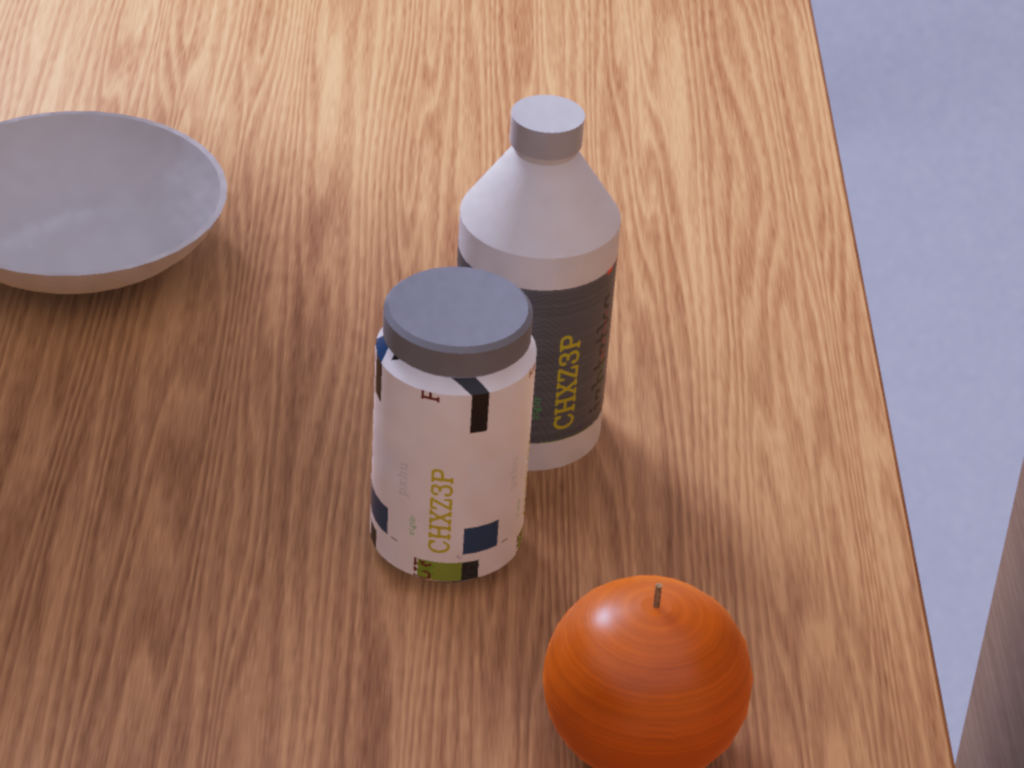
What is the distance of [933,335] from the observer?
8.802 ft

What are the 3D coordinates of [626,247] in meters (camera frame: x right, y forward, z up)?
(0.056, 1.257, 0.067)

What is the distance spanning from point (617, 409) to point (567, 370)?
7.3 cm

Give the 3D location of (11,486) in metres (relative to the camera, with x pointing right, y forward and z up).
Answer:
(-0.211, 1.083, -0.043)

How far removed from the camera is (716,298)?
1.226 metres

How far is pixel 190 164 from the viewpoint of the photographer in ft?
4.097

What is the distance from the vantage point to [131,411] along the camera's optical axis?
1.129m

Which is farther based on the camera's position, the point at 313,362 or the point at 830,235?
the point at 830,235

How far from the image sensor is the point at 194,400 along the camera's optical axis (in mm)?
1138

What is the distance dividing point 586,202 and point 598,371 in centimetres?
8.4

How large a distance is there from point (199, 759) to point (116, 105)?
1.577 ft

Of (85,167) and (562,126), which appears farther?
(85,167)

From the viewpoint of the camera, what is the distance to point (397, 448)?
3.319 feet

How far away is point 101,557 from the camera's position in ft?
3.445

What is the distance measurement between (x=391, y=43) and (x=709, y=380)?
33.7 cm

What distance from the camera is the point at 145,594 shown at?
103.3 cm

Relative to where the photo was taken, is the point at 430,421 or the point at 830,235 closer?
the point at 430,421
